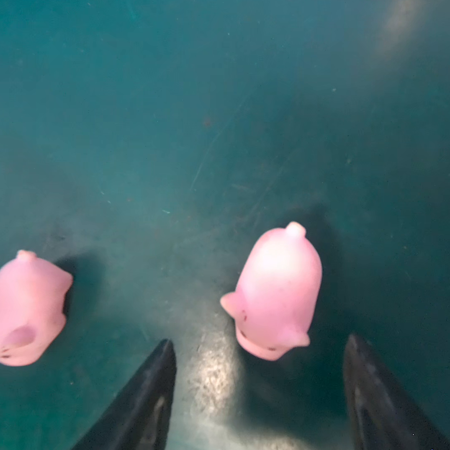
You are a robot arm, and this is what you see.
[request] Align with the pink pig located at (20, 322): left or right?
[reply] left
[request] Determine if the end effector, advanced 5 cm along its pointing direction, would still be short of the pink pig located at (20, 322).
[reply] no
